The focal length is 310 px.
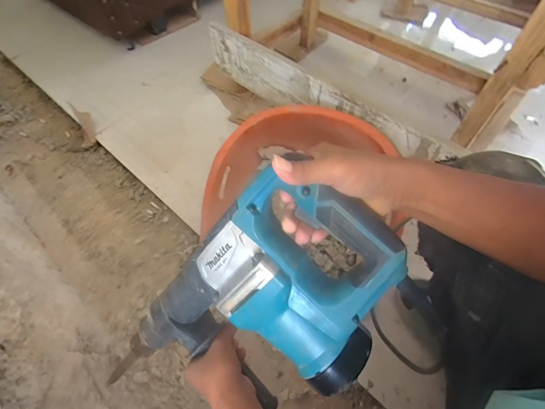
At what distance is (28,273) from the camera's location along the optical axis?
0.608m

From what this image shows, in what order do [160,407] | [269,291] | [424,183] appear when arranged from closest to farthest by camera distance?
[424,183]
[269,291]
[160,407]

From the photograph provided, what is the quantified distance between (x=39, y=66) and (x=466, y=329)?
1.521 meters

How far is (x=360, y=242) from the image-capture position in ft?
0.970

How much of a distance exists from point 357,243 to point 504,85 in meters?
0.402

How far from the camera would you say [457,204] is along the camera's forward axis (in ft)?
0.897

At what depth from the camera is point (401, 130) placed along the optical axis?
25.70 inches

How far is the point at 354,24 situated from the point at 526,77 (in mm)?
750

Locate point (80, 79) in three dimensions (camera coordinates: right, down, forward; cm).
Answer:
(-69.4, -45.3, 110.7)

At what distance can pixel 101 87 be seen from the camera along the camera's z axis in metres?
1.072

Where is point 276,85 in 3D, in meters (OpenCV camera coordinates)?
(0.011, -0.328, 0.846)

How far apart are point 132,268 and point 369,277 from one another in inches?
24.98

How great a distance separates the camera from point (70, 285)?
70.5 cm

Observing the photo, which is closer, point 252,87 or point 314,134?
point 314,134

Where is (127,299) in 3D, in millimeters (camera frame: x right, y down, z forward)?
(-334, 219, 702)

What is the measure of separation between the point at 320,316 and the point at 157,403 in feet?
1.477

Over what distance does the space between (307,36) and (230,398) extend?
1185mm

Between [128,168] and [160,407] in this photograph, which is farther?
[128,168]

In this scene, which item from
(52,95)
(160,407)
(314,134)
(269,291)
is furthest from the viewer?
(52,95)

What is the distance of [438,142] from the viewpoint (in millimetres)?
608

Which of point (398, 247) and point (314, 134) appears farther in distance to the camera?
point (314, 134)

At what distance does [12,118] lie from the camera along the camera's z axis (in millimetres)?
1033

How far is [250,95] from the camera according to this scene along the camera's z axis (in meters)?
1.000
